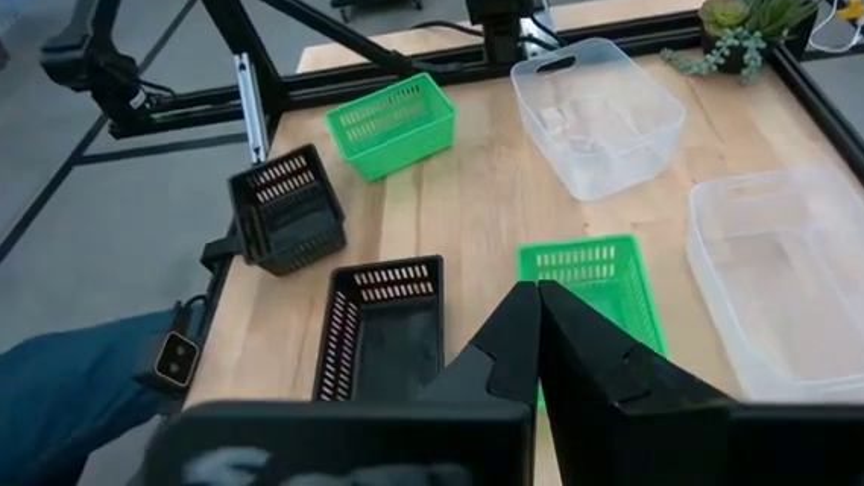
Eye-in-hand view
Input: How far the fingers are from the black basket at pixel (x=381, y=350)? (in cm)
Output: 39.7 centimeters
